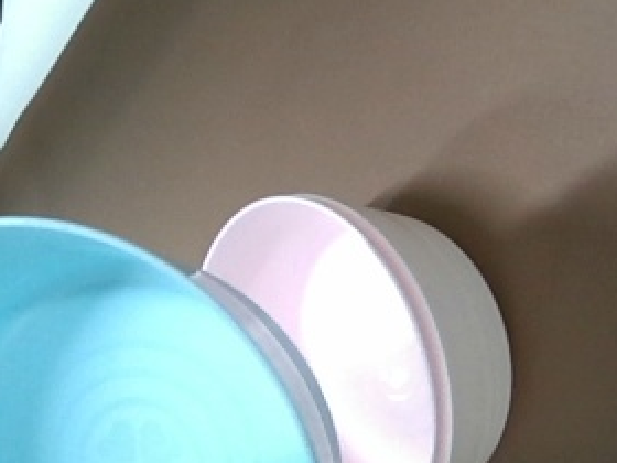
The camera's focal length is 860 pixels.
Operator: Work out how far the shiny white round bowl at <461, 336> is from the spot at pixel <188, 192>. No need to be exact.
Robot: Approximately 8 in.
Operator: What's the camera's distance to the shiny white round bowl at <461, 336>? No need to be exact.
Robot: Approximately 10 in.
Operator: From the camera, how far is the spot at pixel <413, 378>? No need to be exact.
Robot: Approximately 11 in.
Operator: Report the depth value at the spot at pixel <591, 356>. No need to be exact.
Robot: Approximately 10 in.
